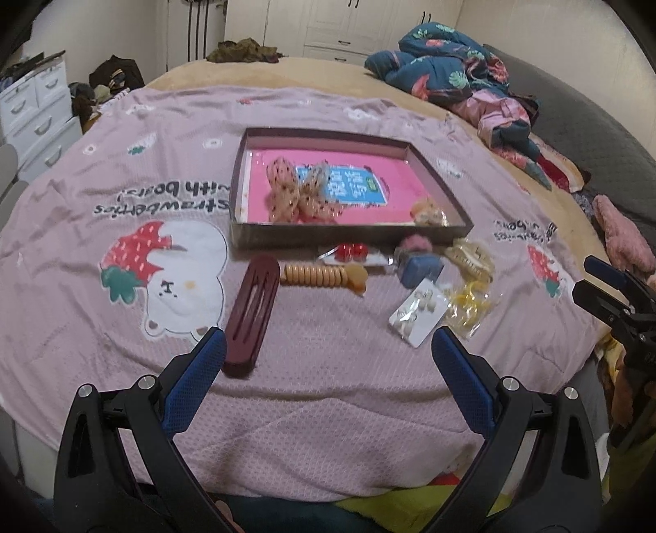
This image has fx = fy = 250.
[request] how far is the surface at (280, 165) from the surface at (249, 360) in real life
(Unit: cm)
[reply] 22.2 centimeters
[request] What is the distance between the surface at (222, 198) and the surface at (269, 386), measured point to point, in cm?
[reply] 22.7 centimeters
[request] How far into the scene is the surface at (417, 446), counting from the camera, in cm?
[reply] 16.2 centimeters
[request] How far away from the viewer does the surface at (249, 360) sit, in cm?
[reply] 17.3 centimeters
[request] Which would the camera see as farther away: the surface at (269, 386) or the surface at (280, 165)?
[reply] the surface at (280, 165)
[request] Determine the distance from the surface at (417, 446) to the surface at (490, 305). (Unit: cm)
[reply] 18.5 centimeters
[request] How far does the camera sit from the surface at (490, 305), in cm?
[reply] 25.6 centimeters
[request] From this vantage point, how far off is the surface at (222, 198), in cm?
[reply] 29.0 centimeters
